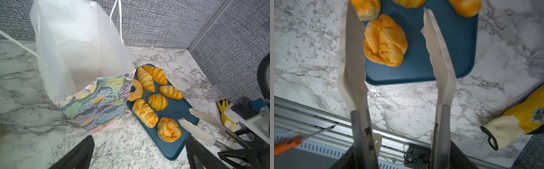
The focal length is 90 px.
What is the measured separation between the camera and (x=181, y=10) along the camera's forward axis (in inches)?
22.27

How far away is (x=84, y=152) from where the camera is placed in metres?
0.081

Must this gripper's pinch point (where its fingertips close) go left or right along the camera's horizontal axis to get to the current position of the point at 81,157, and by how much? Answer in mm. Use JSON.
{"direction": "left", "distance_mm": 46}

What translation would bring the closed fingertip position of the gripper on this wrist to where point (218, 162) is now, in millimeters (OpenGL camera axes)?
(52, 5, 34)

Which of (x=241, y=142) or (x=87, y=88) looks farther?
(x=241, y=142)

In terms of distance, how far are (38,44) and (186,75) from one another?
66.5cm

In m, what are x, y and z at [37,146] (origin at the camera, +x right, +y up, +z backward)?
(-0.291, -0.159, -0.269)

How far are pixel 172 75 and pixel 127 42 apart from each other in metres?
0.354

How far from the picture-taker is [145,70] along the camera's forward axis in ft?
1.665

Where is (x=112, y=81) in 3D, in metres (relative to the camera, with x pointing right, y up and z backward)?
(-0.042, 0.007, -0.150)

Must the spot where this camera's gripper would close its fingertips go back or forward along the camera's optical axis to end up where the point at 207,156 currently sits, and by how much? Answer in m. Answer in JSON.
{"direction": "back", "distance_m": 0.029}

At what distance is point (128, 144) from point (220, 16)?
895 mm

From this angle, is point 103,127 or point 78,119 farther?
point 103,127

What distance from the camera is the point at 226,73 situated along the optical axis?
2.028 ft

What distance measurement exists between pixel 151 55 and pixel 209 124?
0.477 m

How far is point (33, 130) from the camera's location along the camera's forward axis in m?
0.283

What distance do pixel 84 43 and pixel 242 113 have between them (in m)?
0.430

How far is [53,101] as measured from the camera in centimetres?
10.1

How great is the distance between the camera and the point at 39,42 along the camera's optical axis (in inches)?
5.45

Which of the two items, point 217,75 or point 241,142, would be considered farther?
point 217,75

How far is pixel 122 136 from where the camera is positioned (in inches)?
13.39

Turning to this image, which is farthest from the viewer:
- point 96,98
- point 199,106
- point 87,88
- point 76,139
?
point 199,106

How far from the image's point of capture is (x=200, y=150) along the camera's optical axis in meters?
0.071

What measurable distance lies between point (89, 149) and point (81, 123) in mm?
118

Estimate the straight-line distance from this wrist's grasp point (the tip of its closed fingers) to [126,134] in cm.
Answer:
28.3

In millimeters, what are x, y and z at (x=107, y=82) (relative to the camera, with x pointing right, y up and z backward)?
(-49, 5, -146)

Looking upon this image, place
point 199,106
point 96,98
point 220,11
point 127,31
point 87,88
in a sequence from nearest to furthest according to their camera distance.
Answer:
point 87,88 → point 96,98 → point 199,106 → point 127,31 → point 220,11
